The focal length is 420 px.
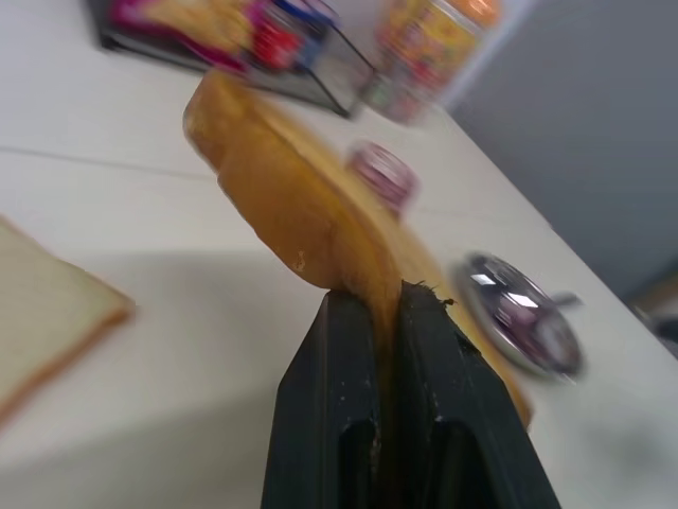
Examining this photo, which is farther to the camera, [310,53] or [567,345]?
[310,53]

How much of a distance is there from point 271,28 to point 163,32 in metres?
0.13

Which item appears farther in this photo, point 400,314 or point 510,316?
point 510,316

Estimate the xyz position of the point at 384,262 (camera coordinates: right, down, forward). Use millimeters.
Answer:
(8, 1, 78)

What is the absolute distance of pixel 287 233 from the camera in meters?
0.09

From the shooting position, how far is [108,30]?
1.238ft

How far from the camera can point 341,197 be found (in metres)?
0.08

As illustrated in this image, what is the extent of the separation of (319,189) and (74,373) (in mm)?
154

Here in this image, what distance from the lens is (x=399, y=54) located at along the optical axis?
596 mm

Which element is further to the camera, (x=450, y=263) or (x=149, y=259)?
(x=450, y=263)

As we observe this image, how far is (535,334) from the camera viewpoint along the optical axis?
16.49 inches

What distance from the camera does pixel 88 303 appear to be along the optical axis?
0.19 metres

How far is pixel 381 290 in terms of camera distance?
0.253 feet

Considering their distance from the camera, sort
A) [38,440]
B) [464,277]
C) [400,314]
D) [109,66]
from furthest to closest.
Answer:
[464,277], [109,66], [38,440], [400,314]

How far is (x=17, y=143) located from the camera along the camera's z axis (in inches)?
9.44

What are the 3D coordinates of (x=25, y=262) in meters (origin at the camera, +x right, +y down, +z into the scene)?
(-0.139, 0.003, 0.185)

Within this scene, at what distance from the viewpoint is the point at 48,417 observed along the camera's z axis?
15.9 centimetres

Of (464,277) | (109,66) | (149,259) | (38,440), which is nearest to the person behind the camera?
(38,440)

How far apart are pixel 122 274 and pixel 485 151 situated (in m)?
0.87

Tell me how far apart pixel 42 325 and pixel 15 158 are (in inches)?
4.65

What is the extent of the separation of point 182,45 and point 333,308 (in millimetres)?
448

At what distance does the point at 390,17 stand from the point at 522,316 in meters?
0.44

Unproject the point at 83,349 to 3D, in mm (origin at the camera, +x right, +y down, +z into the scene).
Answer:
(-111, 40, 182)
